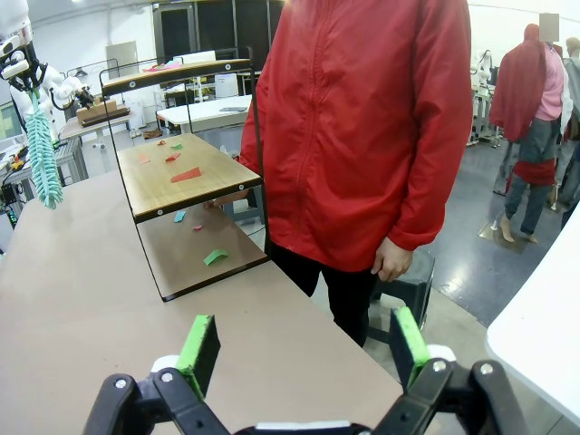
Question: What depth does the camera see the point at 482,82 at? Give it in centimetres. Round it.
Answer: Approximately 386 centimetres.

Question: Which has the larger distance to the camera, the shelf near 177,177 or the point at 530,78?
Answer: The point at 530,78 is more distant.

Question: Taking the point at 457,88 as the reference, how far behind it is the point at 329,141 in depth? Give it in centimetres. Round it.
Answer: My estimate is 13 centimetres.

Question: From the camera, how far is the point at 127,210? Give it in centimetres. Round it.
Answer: Close to 79 centimetres.

